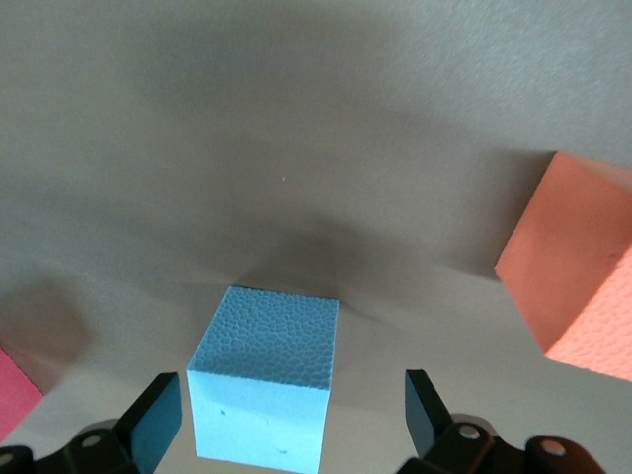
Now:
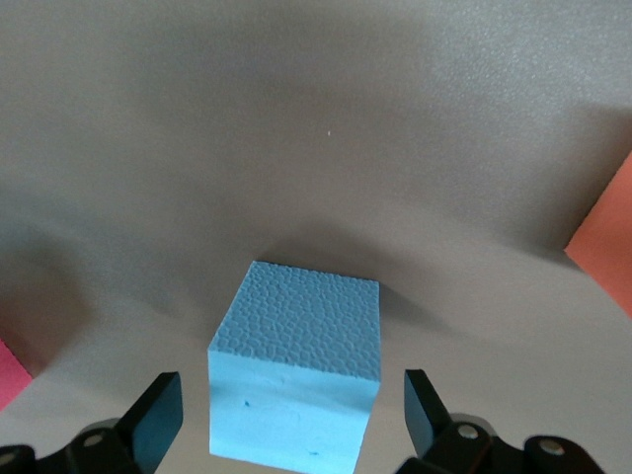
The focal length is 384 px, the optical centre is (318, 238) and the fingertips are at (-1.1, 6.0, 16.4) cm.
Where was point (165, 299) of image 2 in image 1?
[156, 322]
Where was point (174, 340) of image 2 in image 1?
[166, 356]
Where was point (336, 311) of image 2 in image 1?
[298, 330]
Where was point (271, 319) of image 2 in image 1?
[241, 340]
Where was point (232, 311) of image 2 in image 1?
[208, 334]
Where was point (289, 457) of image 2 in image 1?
[264, 456]
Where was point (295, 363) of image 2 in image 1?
[260, 377]
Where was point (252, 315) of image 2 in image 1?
[225, 337]
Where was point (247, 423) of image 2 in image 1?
[225, 428]
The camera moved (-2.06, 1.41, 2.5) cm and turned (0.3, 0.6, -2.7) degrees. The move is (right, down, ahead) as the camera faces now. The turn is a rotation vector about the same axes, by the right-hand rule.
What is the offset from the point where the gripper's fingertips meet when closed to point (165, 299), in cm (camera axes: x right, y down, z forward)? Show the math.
Match in image 1: (156, 322)
Lens distortion: small
With the camera's turn undone = (156, 322) rotated by (-0.3, -0.6, 2.7) degrees = (147, 317)
Parallax in x = 147 - 165 = -18 px
Pixels from centre = 147 - 318 = -171 px
Depth = (focal length * move right - pixels from centre * move ahead) / parallax = (384 * (-2.06) - (-171) * 2.5) / (-18) = (-791.04 - (-427.5)) / (-18) = -363.54 / (-18) = 20.2 cm
Right of the camera = (x - centre x) * depth / focal length = (165 - 318) * 20.2 / 384 = -8.0 cm
Down from the camera = (y - centre y) * depth / focal length = (299 - 238) * 20.2 / 384 = 3.2 cm
Offset = (right, down, depth) - fingertips = (-8.0, 3.2, 20.2) - (-1.1, 6.0, 16.4) = (-6.9, -2.8, 3.8) cm
Between the fingers? no
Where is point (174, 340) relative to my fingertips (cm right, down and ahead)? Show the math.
Match in image 1: (166, 356)
Lens distortion: small
With the camera's turn undone = (166, 356) rotated by (-0.3, -0.6, 2.7) degrees = (156, 351)
Parallax in x = 156 - 174 = -18 px
Pixels from centre = 156 - 318 = -162 px
Depth = (focal length * move right - pixels from centre * move ahead) / parallax = (384 * (-2.06) - (-162) * 2.5) / (-18) = (-791.04 - (-405)) / (-18) = -386.04 / (-18) = 21.4 cm
Right of the camera = (x - centre x) * depth / focal length = (174 - 318) * 21.4 / 384 = -8.0 cm
Down from the camera = (y - centre y) * depth / focal length = (340 - 238) * 21.4 / 384 = 5.7 cm
Offset = (right, down, depth) - fingertips = (-8.0, 5.7, 21.4) - (-1.1, 6.0, 16.4) = (-6.9, -0.3, 5.0) cm
Between the fingers? no
